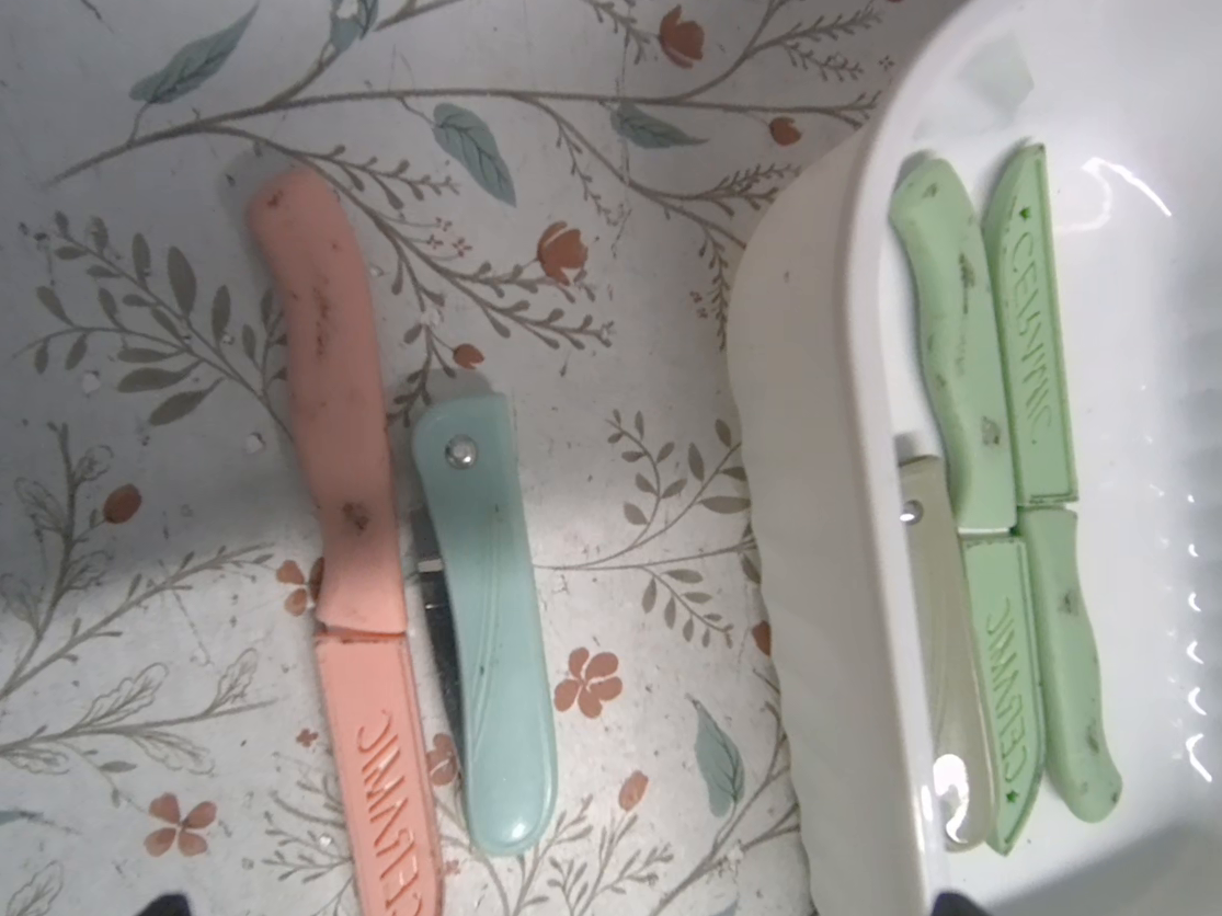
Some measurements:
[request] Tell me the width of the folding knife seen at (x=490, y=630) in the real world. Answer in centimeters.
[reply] ~2.5 cm
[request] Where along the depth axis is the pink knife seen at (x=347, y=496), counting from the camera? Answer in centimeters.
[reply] ~14.8 cm
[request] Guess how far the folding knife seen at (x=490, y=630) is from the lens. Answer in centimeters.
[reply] ~15.8 cm
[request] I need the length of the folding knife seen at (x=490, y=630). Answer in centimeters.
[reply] ~9.6 cm
